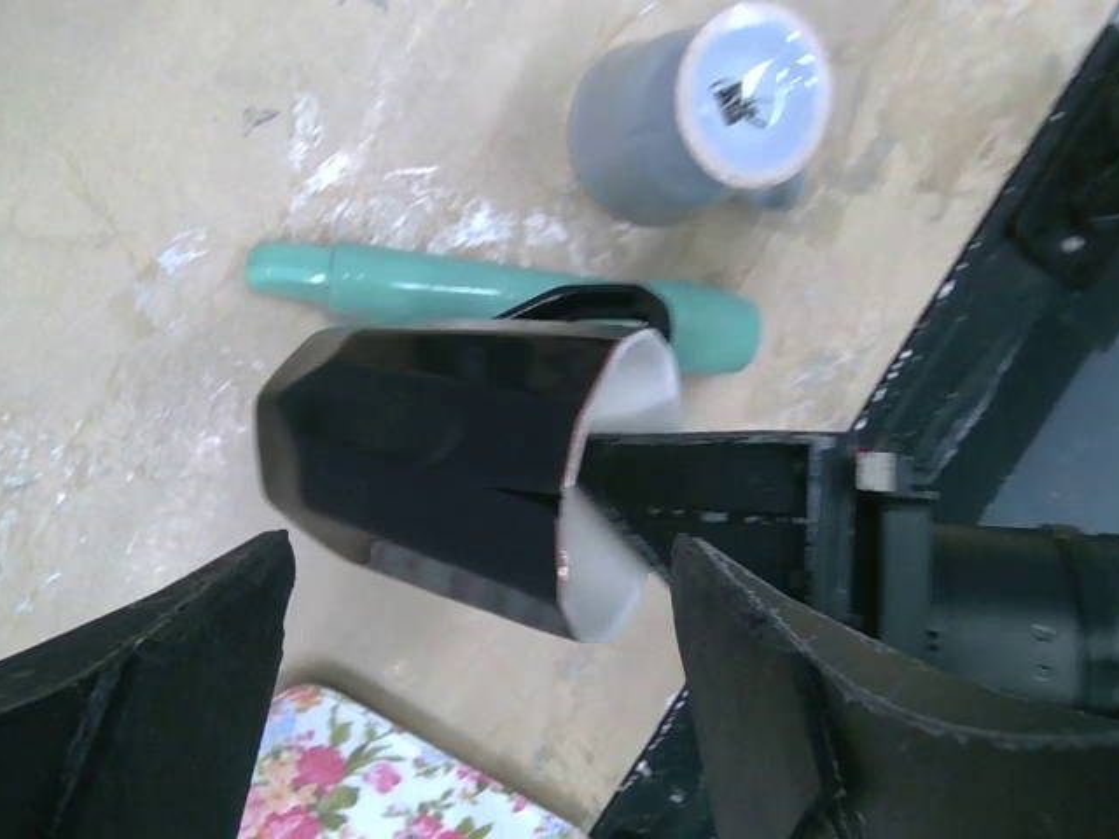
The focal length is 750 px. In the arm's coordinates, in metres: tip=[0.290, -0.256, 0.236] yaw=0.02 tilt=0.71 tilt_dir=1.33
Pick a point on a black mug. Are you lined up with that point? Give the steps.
Black mug: at (425, 420)
Spot straight below the gripper: (457, 507)
Offset right in the image ≈ -0.007 m
Offset up in the image ≈ 0.019 m
Image right, in the arm's axes = (cos(yaw), sin(yaw)) = (cos(0.02), sin(0.02)) = (1.000, 0.020)
Image up, in the arm's axes = (-sin(yaw), cos(yaw)) = (-0.020, 1.000)
Move = offset right × image right + offset up × image up = -0.007 × (1.000, 0.020) + 0.019 × (-0.020, 1.000) = (-0.007, 0.019) m
Goal = tip + move = (0.290, -0.256) + (-0.007, 0.019) = (0.283, -0.237) m
Length of the move = √((-0.007)² + 0.019²) = 0.02025 m
Lined up (within 0.02 m)? 0.02025 ≥ 0.02, so no
